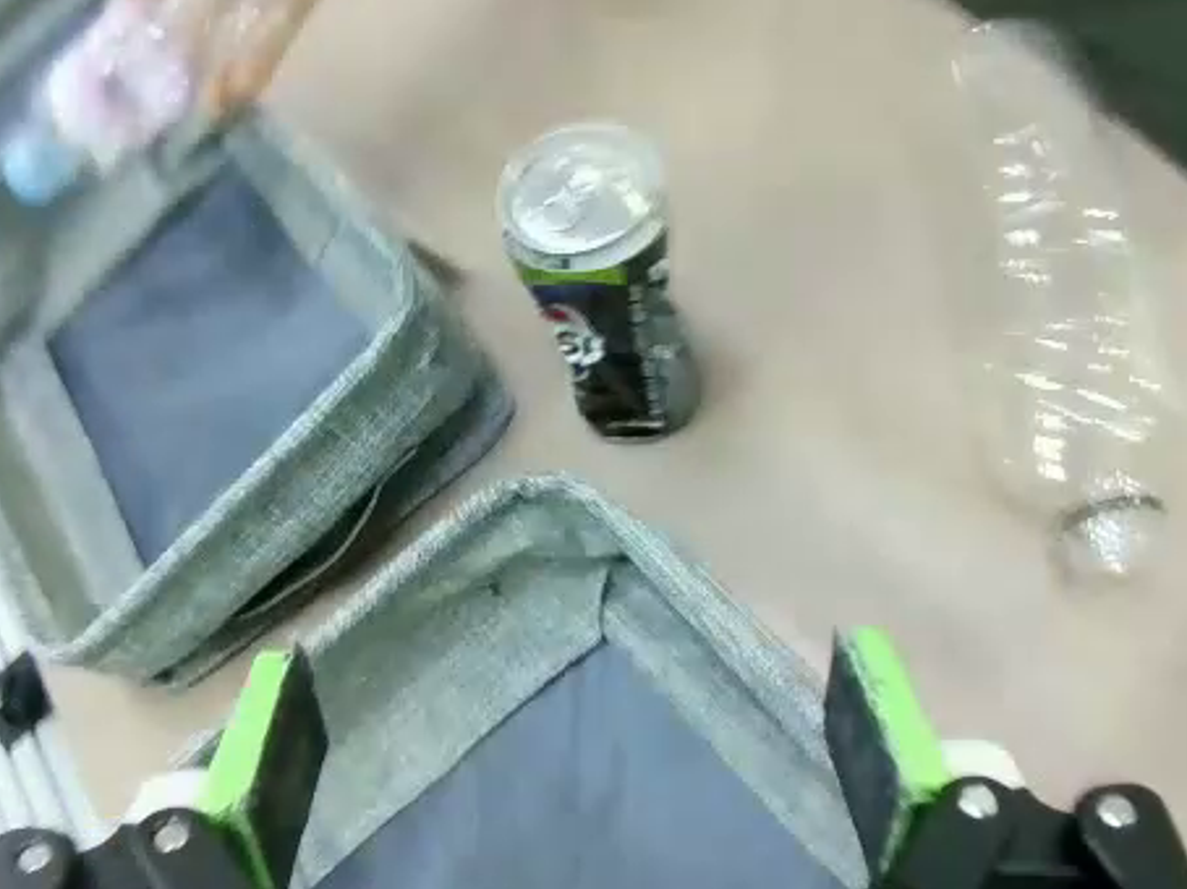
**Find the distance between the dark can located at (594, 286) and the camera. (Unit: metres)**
0.305 metres

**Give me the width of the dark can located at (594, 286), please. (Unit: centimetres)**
4.7 centimetres

